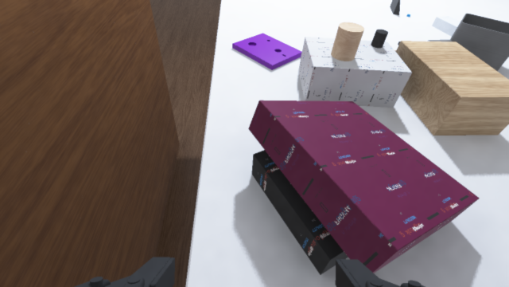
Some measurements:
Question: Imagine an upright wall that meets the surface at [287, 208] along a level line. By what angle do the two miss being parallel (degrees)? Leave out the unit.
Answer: 1

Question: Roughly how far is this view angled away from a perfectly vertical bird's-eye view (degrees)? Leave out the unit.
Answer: 45

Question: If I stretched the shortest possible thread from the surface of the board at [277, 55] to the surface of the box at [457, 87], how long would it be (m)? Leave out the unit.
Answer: 0.16

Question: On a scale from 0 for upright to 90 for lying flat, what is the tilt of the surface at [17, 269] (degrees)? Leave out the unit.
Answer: 0

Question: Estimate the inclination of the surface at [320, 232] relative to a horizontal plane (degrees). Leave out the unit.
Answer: 0

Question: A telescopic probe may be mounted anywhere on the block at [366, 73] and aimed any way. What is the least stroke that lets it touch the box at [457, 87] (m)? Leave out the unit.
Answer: 0.02

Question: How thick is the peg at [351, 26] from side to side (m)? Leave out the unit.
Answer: 0.04

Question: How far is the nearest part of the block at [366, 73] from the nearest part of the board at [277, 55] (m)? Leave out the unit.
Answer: 0.03

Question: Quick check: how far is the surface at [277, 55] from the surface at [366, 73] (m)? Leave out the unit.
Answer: 0.19

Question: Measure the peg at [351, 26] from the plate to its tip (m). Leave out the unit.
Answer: 0.04

